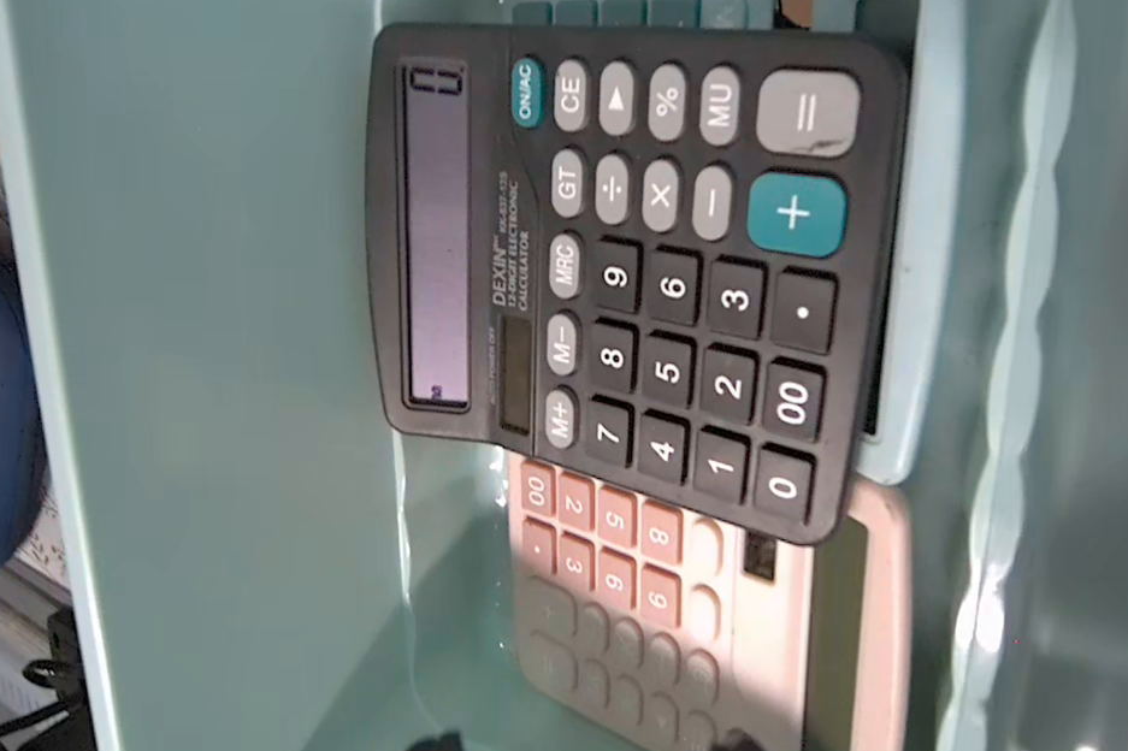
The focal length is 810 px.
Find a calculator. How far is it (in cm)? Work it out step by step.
Pixel: (630, 193)
Edge pixels: (368, 241), (884, 295)
Size in the image = √((884 − 368)² + (295 − 241)²) = 519 px
True size ≈ 14.7 cm
Depth = focal length × true size ÷ size in the image = 810 × 14.7 ÷ 519 = 22.9 cm
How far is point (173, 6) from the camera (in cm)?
19.1
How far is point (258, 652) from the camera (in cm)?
24.0
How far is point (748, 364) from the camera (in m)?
0.206
